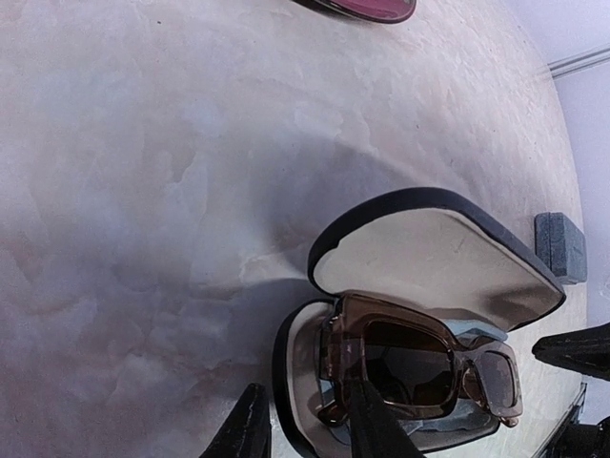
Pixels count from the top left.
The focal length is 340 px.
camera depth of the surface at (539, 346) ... 13cm
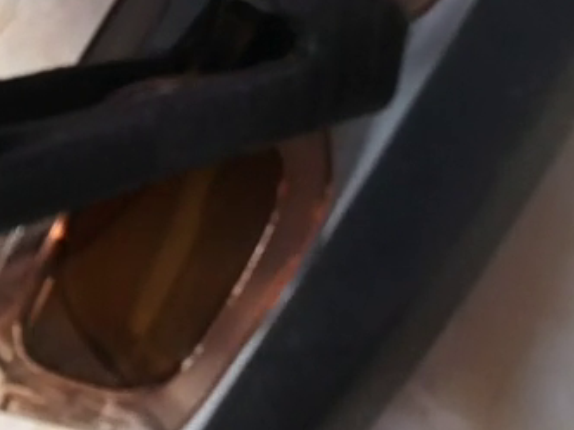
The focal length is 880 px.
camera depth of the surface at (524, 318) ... 15cm
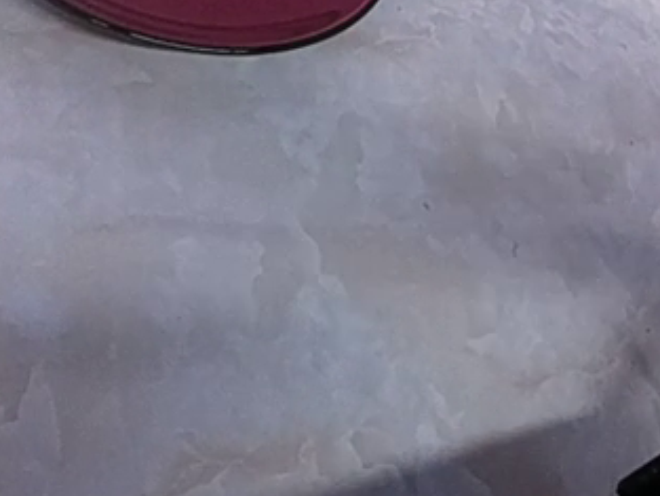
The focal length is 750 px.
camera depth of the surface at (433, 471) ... 21cm
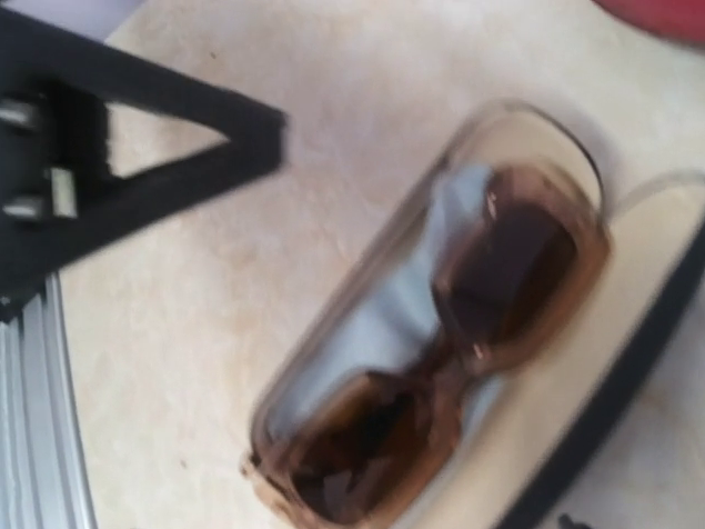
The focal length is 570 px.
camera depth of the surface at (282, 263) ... 28cm
